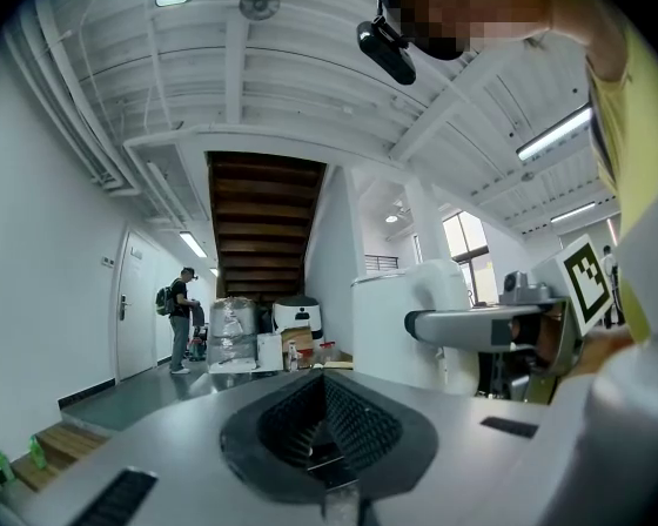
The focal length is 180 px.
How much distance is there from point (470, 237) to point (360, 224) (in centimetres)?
655.4

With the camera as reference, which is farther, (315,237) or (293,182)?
(315,237)

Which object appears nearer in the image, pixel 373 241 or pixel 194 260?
pixel 194 260

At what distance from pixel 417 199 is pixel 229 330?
100.48 inches

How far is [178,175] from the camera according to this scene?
5.590ft

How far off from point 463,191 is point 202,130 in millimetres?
3466

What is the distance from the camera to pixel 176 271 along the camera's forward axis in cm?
312.2

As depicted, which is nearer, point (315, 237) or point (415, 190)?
point (415, 190)

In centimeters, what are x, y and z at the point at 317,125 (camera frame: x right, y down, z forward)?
(-9.8, -134.7, 150.5)

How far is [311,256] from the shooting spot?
273.6 cm

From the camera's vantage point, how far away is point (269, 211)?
6.834 feet

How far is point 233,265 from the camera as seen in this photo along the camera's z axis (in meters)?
2.40

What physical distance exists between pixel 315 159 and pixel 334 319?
5.599 ft

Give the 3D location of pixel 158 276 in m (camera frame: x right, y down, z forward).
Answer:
(-3.003, 0.181, 2.372)

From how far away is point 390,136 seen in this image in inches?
66.98

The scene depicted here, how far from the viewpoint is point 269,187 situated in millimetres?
1922

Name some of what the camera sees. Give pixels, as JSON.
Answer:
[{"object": "kettle", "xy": [398, 330]}, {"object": "backpack", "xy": [165, 301]}]

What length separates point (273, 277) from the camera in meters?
2.76
